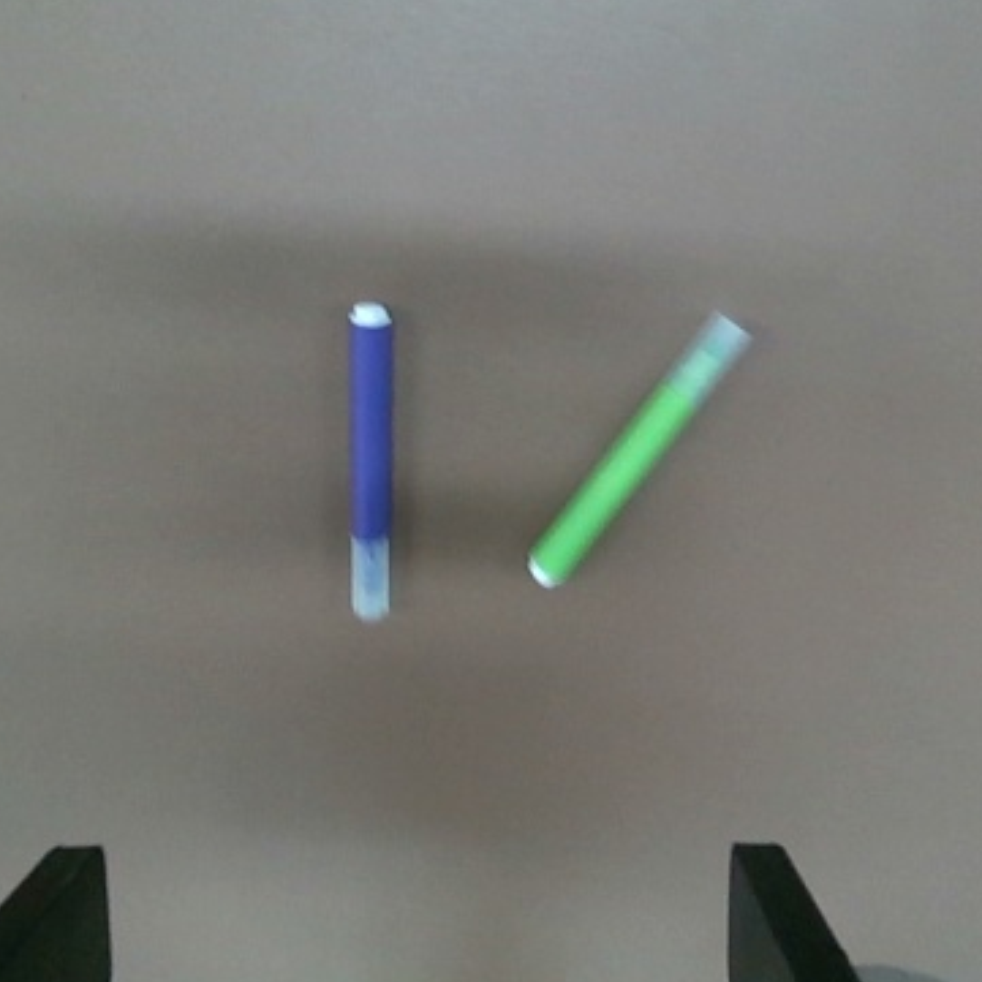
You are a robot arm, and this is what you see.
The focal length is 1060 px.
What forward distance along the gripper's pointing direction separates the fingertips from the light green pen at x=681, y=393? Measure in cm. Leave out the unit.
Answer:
23.4
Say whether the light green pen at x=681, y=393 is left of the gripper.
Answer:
no
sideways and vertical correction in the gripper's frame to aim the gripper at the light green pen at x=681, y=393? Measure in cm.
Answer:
right 8.2; up 7.1
